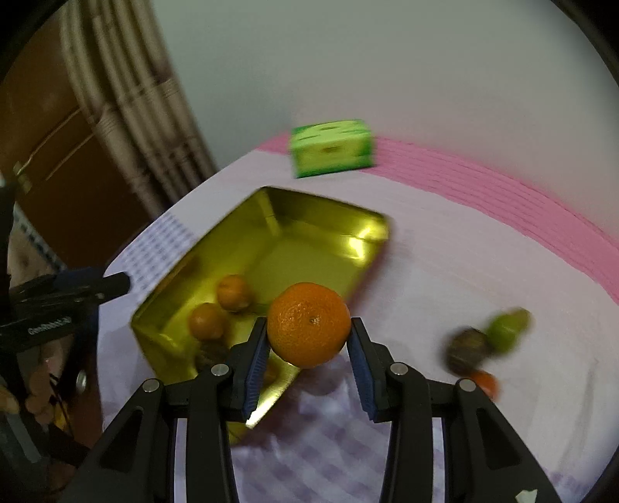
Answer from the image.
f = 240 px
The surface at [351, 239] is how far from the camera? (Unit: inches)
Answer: Maybe 10.3 in.
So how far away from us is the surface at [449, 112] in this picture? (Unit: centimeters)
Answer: About 29.4 cm from the camera.
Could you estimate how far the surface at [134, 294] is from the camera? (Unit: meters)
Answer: Approximately 0.285 m.
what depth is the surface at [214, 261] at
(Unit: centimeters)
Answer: About 27.0 cm from the camera.
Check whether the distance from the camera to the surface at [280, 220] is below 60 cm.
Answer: Yes
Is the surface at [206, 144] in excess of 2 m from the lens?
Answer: No
